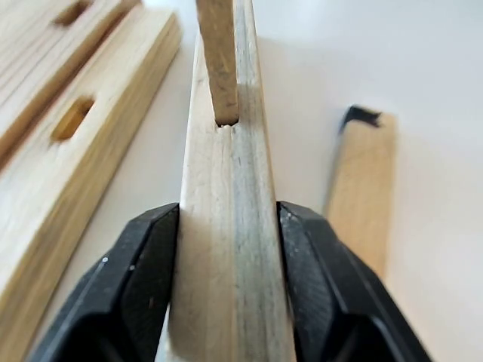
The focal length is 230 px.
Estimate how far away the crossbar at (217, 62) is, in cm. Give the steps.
Real size ≈ 1.1 cm
Endpoints: (206, 63), (236, 62)
Size in pixels = √((236 - 206)² + (63 - 62)²) = 30 px
Distance = focal length · real size / size in pixels = 230 · 1.1 / 30 = 8.4 cm
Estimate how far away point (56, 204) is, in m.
0.096
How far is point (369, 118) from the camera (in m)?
0.137
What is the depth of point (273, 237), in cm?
8.3
